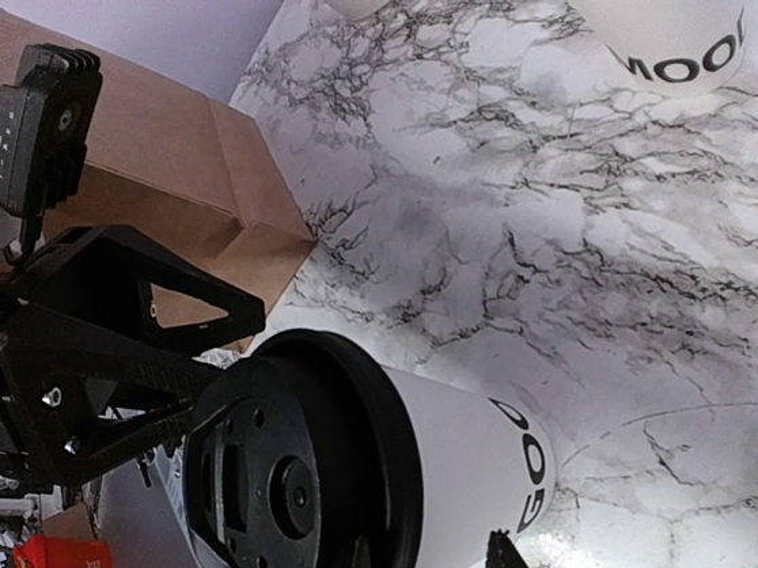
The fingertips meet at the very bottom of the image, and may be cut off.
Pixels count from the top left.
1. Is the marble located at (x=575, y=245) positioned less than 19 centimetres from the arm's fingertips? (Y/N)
Y
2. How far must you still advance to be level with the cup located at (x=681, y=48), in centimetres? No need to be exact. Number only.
11
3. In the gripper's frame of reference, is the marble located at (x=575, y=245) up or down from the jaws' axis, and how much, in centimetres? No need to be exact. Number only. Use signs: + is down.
-3
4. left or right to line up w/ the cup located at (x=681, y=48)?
right
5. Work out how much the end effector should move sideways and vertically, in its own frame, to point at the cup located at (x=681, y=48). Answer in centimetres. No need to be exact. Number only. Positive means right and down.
10, -12
